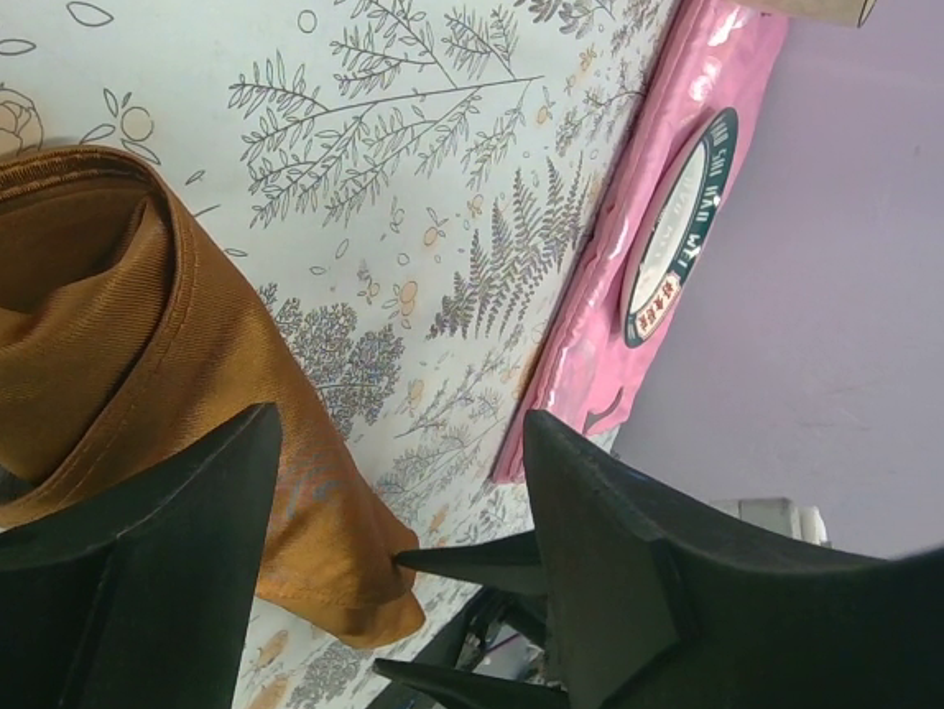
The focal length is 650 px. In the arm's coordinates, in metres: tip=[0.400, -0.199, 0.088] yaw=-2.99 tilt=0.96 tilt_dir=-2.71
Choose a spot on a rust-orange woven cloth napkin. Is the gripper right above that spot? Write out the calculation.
Rust-orange woven cloth napkin: at (76, 328)
Going straight down, the gripper lands at: (260, 347)
Gap right in the picture ≈ -0.042 m
Gap up in the picture ≈ 0.030 m
Picture right, in the arm's axes = (cos(yaw), sin(yaw)) = (cos(-2.99), sin(-2.99)) = (-0.989, -0.151)
Picture up, in the arm's axes = (-sin(yaw), cos(yaw)) = (0.151, -0.989)
Move = gap right * picture right + gap up * picture up = -0.042 * (-0.989, -0.151) + 0.030 * (0.151, -0.989) = (0.046, -0.023) m
Target = tip + move = (0.400, -0.199) + (0.046, -0.023) = (0.446, -0.222) m
Distance to move = sqrt(0.046^2 + (-0.023)^2) = 0.051 m
Lined up (within 0.02 m)? 0.051 >= 0.02, so no
